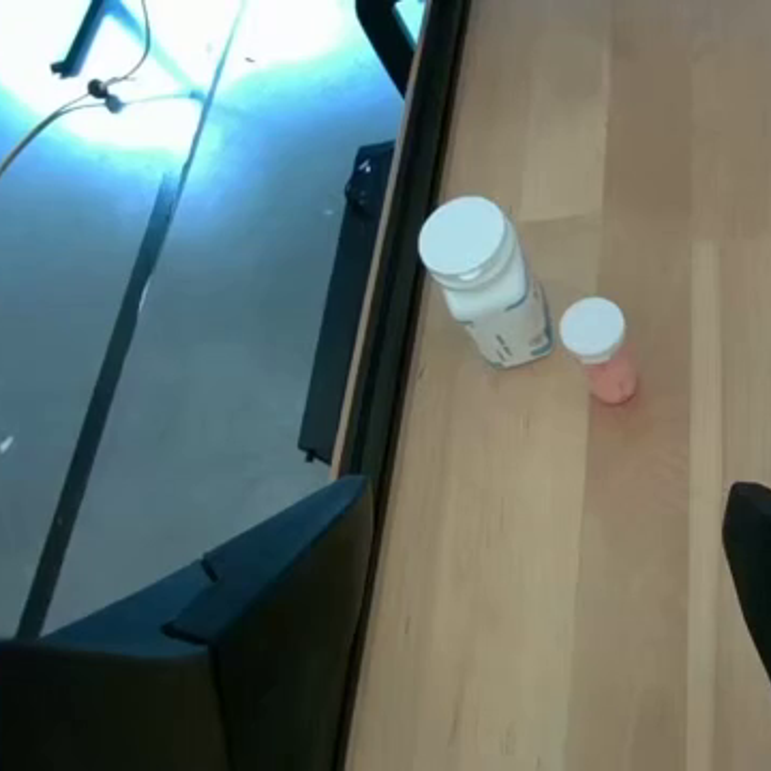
Q: Tell me how wide the small white-capped bottle at (470, 245) is.
A: 3.8 cm
Q: Tell me how far into the scene the small pink bottle at (594, 320) sits, measured from the camera.
A: 28.1 cm
Q: Depth reading at the small white-capped bottle at (470, 245)?
A: 29.0 cm
